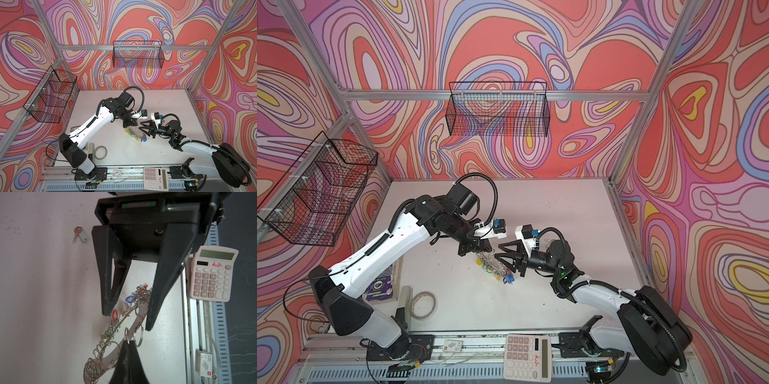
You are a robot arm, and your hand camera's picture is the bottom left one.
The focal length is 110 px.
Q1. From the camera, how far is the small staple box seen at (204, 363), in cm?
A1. 30.4 cm.

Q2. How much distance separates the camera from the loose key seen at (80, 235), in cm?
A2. 34.1 cm.

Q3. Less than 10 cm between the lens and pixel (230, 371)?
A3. No.

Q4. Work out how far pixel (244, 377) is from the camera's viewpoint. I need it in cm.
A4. 31.7 cm.

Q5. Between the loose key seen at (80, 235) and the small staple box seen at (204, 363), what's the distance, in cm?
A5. 50.9 cm.

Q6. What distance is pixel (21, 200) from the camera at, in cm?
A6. 35.2 cm.

